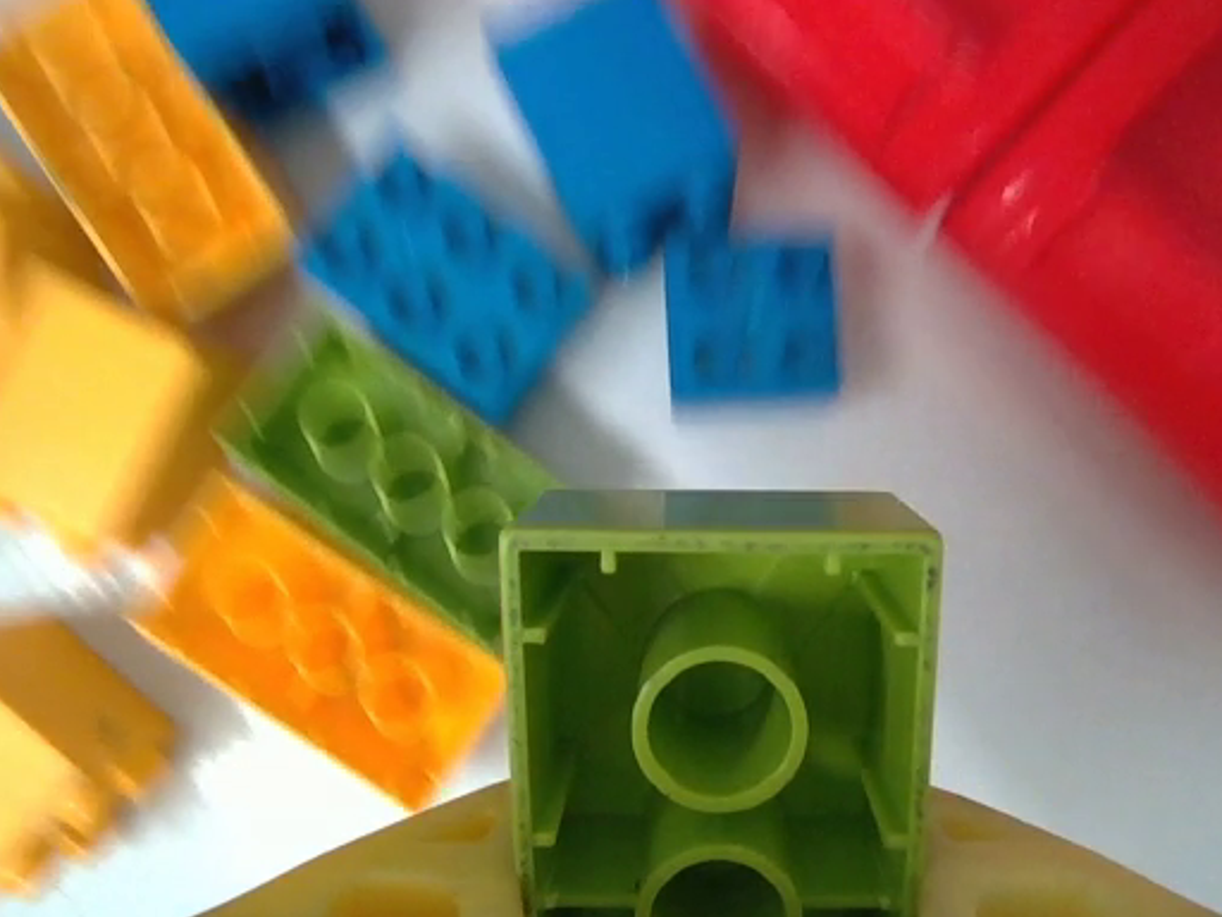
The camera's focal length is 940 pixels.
> If the orange-yellow lego at pixel 139,149 tows the green brick at pixel 721,655 behind it, which way is the pair heading in the image, right or left?
a: left
b: right
a
> Which fits the blank to make this true, farther from or closer to: 'the orange-yellow lego at pixel 139,149 is ___ the camera than the green brick at pixel 721,655'?
a: farther from
b: closer to
a
> When passing the green brick at pixel 721,655 over to the orange-yellow lego at pixel 139,149, does the object travel leftward in the photo?
a: no
b: yes
b
> First claim: the green brick at pixel 721,655 is nearer the camera than the orange lego at pixel 266,610. Second claim: the orange lego at pixel 266,610 is nearer the camera than the green brick at pixel 721,655. Which is true, the first claim or the second claim?
a: the second claim
b: the first claim
b
> Would the orange lego at pixel 266,610 have to move rightward in the picture to reach its centre?
a: no
b: yes
b
